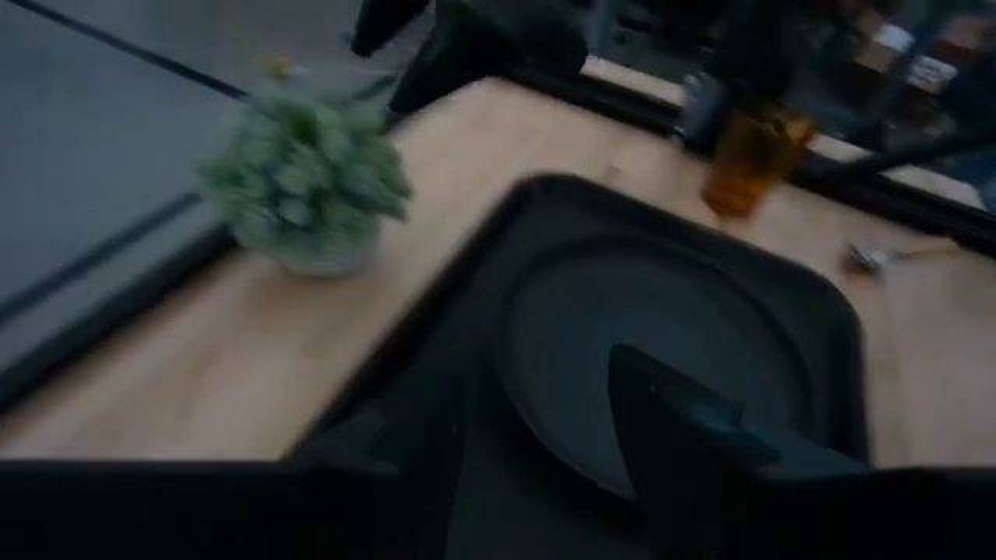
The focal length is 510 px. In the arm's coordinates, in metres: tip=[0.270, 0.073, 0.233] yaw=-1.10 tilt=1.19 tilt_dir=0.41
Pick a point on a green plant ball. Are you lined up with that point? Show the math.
Green plant ball: pixel (304, 184)
Going straight down, the gripper lands: below the image
Offset right in the image ≈ -0.136 m
Offset up in the image ≈ 0.247 m
Image right, in the arm's axes = (cos(yaw), sin(yaw)) = (cos(-1.10), sin(-1.10)) = (0.454, -0.891)
Image up, in the arm's axes = (-sin(yaw), cos(yaw)) = (0.891, 0.454)
Move = offset right · image right + offset up · image up = -0.136 · (0.454, -0.891) + 0.247 · (0.891, 0.454) = (0.158, 0.233) m
New position = tip + move = (0.270, 0.073) + (0.158, 0.233) = (0.428, 0.306) m
Length of the move = √(0.158² + 0.233²) = 0.282 m
Lined up (within 0.02 m)? 0.282 ≥ 0.02, so no
